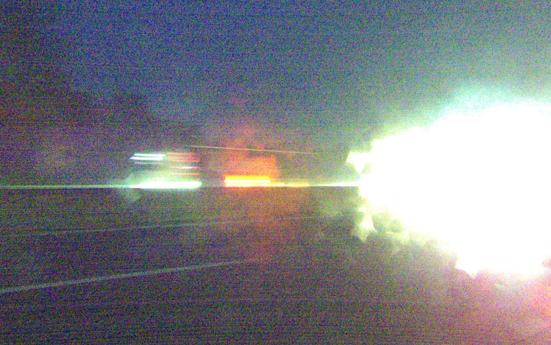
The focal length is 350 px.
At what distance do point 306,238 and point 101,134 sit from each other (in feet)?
164

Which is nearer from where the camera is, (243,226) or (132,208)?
(243,226)

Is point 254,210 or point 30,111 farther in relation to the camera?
point 30,111

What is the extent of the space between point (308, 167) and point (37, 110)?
32335 millimetres

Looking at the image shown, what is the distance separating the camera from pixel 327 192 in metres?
12.6

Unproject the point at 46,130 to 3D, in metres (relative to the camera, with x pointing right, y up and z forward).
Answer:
(-27.04, 4.73, 42.74)

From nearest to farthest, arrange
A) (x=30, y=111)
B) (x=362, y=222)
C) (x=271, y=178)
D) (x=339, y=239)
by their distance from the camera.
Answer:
1. (x=339, y=239)
2. (x=362, y=222)
3. (x=271, y=178)
4. (x=30, y=111)

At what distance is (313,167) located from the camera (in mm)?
36351

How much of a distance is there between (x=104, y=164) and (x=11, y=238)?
4671 cm

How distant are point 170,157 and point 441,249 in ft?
86.8

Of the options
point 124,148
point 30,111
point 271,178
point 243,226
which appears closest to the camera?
point 243,226

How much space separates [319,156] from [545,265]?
31.8 metres

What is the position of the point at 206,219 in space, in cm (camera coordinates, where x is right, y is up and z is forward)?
(-192, -125, 999)

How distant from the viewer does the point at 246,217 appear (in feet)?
33.5

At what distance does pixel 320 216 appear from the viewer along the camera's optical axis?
35.2 ft

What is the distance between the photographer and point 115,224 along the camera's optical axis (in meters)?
8.66

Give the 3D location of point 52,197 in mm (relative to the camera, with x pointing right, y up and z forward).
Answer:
(-5335, -572, 8675)

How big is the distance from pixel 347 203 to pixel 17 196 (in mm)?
9704

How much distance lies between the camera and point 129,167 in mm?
55916

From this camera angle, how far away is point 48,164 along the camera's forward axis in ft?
144

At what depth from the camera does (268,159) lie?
3408 centimetres

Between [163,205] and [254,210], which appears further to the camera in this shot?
[254,210]

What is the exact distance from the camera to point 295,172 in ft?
116
